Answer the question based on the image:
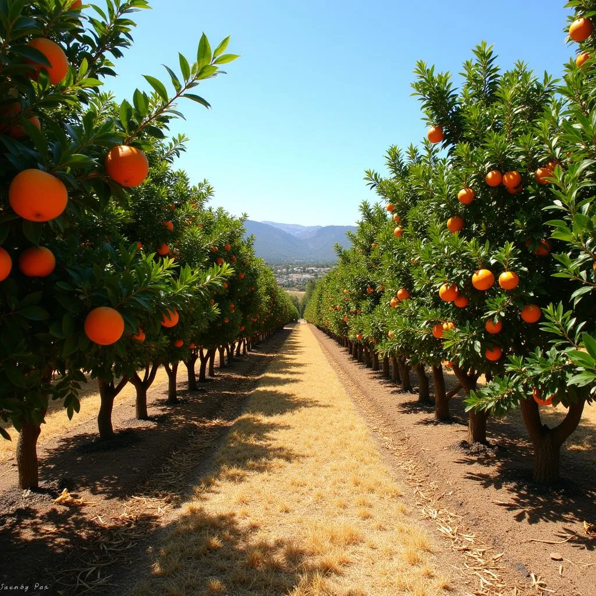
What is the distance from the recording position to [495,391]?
14.7 feet

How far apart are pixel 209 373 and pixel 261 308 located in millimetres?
6280

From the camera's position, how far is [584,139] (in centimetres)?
326

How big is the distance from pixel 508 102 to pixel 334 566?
617 cm

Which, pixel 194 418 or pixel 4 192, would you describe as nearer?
pixel 4 192

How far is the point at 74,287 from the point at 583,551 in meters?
5.70

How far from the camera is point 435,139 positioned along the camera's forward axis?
6203 millimetres

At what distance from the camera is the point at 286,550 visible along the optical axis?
4598mm

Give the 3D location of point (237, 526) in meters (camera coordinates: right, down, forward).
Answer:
(-0.81, 3.06, 5.17)

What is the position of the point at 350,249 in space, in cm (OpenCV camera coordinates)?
(314, -290, 2331)

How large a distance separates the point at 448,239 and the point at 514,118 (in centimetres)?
226

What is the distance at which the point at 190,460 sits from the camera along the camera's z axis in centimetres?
797

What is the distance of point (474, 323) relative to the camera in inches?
209

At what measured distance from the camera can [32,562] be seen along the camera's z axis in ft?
13.9

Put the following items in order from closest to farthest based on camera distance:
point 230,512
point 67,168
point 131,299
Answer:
point 67,168, point 131,299, point 230,512

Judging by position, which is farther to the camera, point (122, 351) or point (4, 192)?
point (122, 351)

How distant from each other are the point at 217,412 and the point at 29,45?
11.2 metres

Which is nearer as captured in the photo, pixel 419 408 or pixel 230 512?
pixel 230 512

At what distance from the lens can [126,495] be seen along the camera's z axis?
615 centimetres

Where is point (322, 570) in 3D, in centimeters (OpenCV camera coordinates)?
(27, 298, 423)

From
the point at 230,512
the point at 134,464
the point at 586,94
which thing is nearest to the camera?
the point at 586,94

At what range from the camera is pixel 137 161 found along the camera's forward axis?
7.64 feet

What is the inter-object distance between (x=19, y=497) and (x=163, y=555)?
2798 mm
